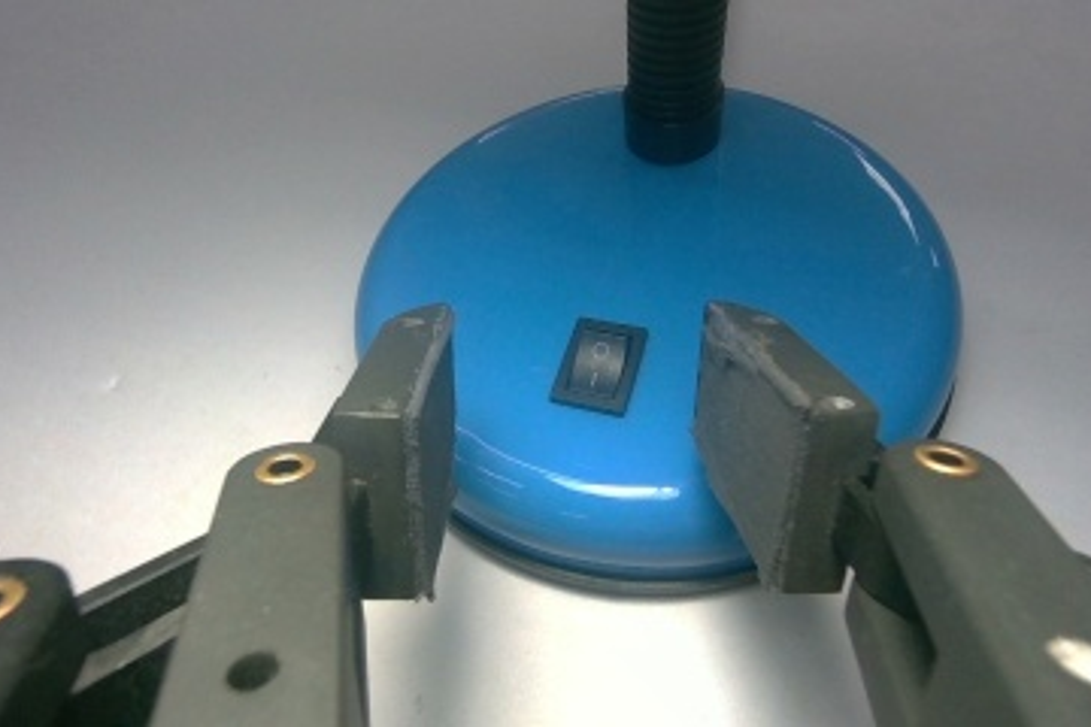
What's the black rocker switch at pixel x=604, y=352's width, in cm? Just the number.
1.5
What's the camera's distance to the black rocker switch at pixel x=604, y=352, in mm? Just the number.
133
